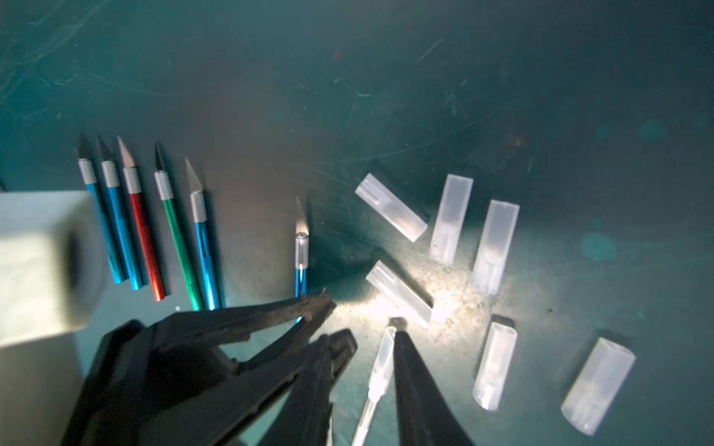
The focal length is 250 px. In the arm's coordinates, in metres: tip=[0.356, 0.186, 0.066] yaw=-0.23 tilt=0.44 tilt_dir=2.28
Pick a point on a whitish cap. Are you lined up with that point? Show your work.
Whitish cap: pixel (382, 361)
Spot straight below the gripper: (391, 285)
Gap right in the picture ≈ -0.004 m
Gap up in the picture ≈ -0.046 m
Picture right, in the arm's axes = (cos(yaw), sin(yaw)) = (cos(-0.23), sin(-0.23)) = (0.974, -0.228)
Picture up, in the arm's axes = (-sin(yaw), cos(yaw)) = (0.228, 0.974)
Move = gap right × picture right + gap up × picture up = -0.004 × (0.974, -0.228) + (-0.046) × (0.228, 0.974) = (-0.014, -0.044) m
Target = tip + move = (0.356, 0.186) + (-0.014, -0.044) = (0.342, 0.142) m
Length of the move = √((-0.014)² + (-0.044)²) = 0.046 m
Lined up (within 0.02 m)? 0.046 ≥ 0.02, so no
